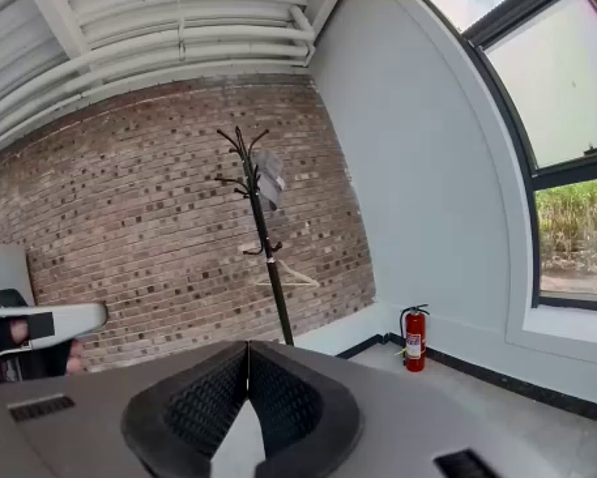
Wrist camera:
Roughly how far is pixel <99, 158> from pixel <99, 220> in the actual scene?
471 mm
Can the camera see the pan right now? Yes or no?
no
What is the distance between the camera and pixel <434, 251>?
1231 mm
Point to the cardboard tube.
not in the image
